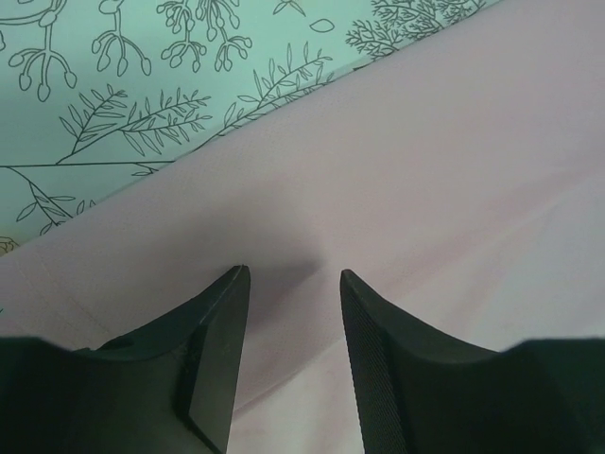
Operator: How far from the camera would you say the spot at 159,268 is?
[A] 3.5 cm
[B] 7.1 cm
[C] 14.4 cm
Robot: [C]
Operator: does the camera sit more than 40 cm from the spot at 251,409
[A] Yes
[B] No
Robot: [B]
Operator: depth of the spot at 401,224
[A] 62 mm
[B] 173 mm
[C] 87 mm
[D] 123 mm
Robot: [B]
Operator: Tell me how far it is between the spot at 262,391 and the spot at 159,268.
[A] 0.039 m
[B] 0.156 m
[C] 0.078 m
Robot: [C]
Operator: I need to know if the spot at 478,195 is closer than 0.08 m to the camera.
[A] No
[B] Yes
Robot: [A]
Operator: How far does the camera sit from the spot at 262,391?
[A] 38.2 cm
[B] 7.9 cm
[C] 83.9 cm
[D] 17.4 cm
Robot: [D]
